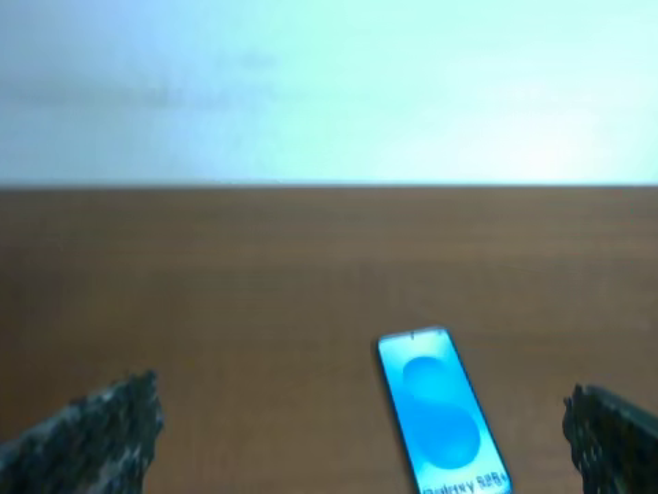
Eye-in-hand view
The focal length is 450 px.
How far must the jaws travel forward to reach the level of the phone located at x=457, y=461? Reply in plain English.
Along where the gripper points, the separation between its tips and the phone located at x=457, y=461 is 173 mm.
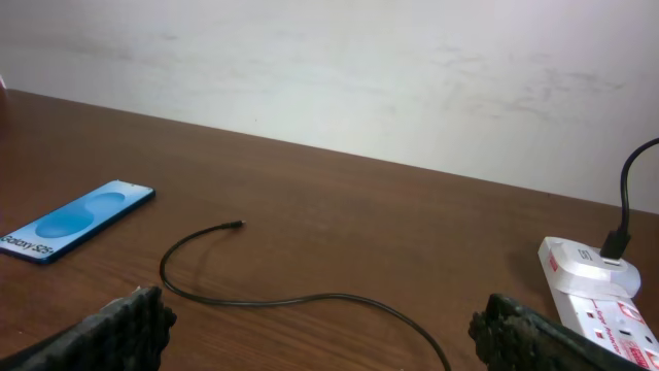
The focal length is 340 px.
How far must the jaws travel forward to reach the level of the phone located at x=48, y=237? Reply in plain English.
Along where the gripper points, the separation between its tips and the phone located at x=48, y=237 is 231 mm.
